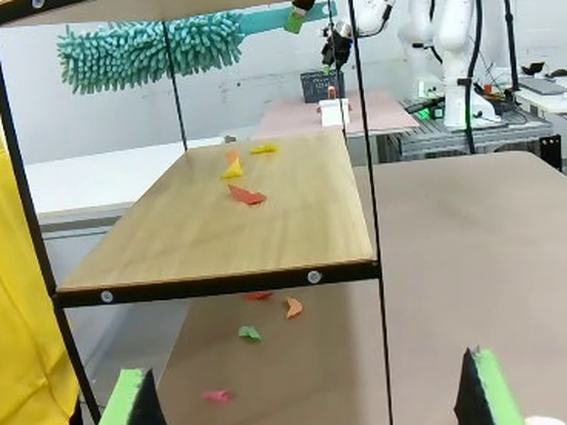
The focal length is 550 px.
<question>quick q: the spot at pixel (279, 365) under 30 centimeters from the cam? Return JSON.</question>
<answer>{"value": false}</answer>
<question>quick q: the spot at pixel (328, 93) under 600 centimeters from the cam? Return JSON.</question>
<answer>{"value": true}</answer>
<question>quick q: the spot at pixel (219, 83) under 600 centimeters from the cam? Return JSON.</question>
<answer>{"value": true}</answer>
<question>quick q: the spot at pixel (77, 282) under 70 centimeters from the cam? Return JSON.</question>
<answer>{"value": true}</answer>
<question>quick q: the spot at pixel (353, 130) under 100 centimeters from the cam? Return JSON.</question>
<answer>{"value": false}</answer>
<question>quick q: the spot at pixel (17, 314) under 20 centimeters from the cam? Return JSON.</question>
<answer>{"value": false}</answer>
